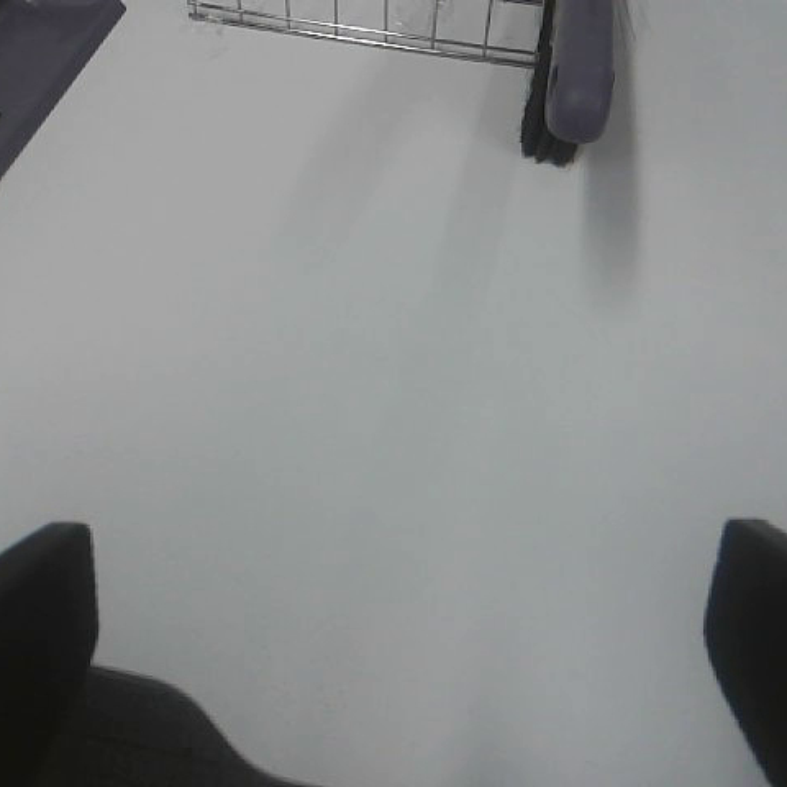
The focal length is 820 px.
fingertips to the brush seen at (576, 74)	30cm
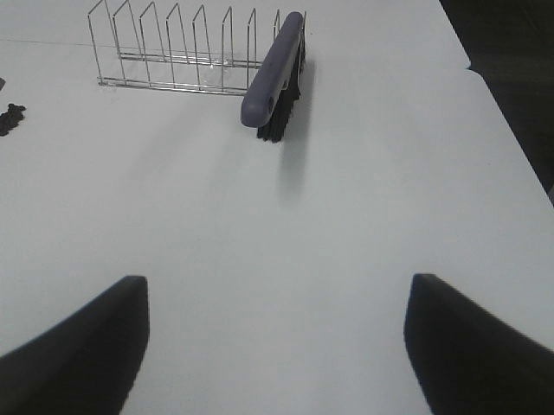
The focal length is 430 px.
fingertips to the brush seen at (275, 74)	36cm
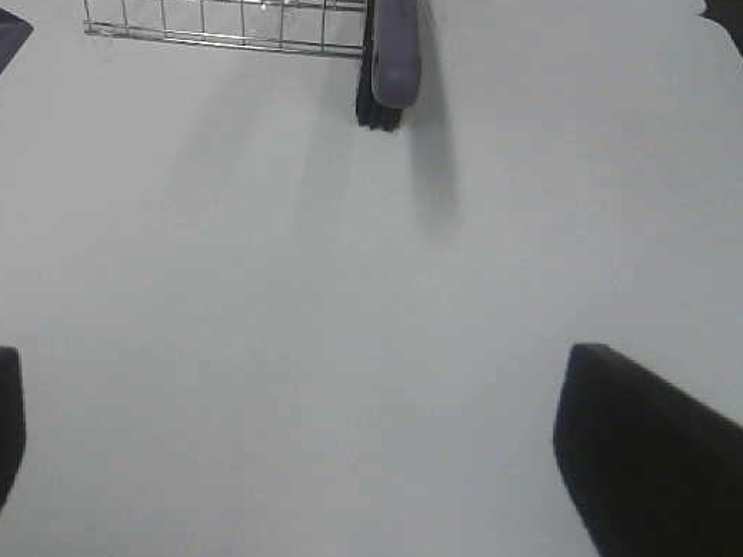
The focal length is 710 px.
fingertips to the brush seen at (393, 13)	37cm
